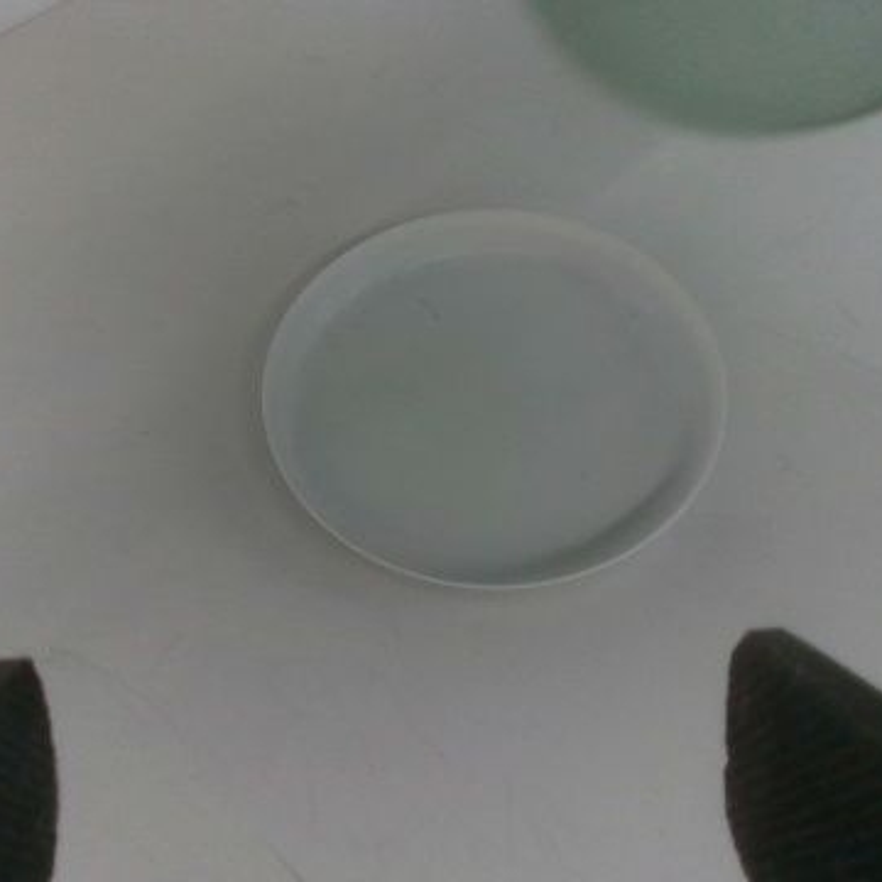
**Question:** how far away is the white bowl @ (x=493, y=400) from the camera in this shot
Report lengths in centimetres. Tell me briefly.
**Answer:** Close to 46.4 cm.

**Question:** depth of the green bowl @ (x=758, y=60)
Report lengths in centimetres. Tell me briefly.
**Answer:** 38.4 cm, roughly.

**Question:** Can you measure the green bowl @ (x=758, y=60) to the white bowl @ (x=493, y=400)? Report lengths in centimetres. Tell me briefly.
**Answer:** Roughly 16.1 cm in a straight line.

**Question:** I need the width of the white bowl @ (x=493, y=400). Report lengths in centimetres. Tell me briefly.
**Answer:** Looks like 19.0 cm.

